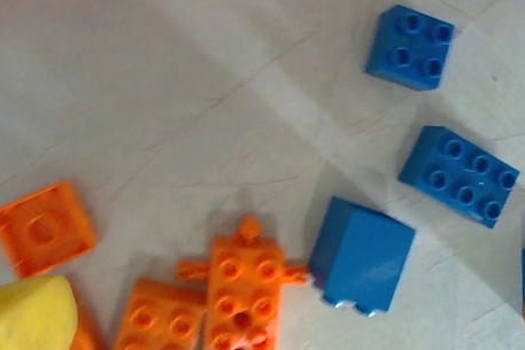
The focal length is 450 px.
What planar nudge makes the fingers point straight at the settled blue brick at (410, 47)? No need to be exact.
Right: 0.05 m; up: 0.02 m
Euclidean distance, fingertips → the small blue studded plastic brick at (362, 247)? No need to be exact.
0.10 m
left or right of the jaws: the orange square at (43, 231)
Left
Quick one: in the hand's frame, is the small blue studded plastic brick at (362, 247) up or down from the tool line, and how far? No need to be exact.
Down: 0.06 m
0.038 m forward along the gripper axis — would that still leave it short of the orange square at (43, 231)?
Yep
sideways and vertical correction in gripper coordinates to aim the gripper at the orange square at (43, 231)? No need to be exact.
Left: 0.11 m; down: 0.05 m
